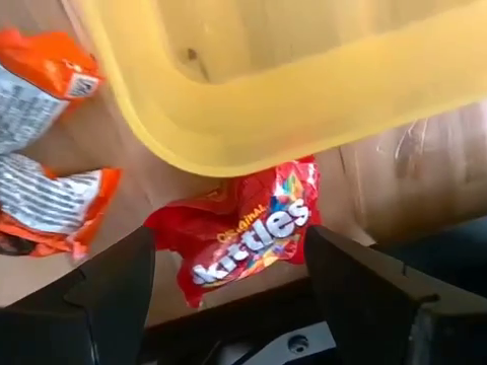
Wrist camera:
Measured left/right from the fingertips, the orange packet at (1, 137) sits 3 inches left.
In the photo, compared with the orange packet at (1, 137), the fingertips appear lower.
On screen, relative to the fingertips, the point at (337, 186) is higher.
